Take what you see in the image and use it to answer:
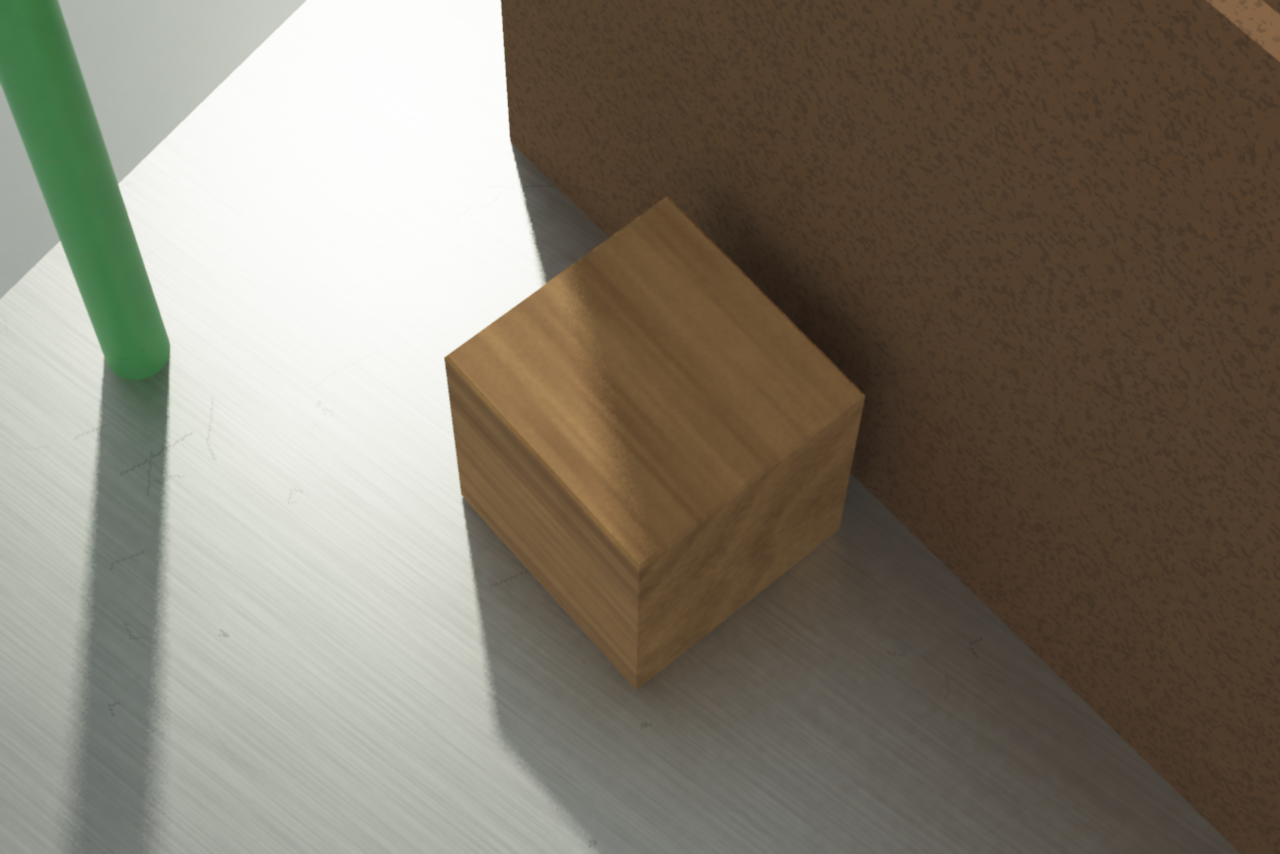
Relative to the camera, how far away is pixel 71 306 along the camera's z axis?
44.6 centimetres

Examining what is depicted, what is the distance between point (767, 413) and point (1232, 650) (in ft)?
0.248

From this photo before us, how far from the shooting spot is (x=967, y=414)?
38.2 cm

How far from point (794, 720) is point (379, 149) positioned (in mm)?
130

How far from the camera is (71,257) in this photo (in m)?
0.405

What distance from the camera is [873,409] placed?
1.341 ft

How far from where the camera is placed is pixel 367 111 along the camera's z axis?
0.465m

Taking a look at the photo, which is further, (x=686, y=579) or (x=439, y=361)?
(x=439, y=361)

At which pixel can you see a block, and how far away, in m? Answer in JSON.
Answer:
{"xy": [652, 439], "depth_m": 0.380}

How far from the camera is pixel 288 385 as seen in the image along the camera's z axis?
0.440 m

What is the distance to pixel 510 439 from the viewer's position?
1.260 feet

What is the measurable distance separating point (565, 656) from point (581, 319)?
62mm

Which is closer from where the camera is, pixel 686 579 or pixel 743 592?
pixel 686 579

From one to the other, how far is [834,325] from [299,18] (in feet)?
0.437

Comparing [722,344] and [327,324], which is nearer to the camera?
[722,344]

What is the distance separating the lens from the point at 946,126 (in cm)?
33.2

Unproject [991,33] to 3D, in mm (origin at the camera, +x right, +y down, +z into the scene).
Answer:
(42, -47, 309)

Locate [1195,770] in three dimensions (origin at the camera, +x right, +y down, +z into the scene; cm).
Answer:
(8.6, 5.3, 39.8)
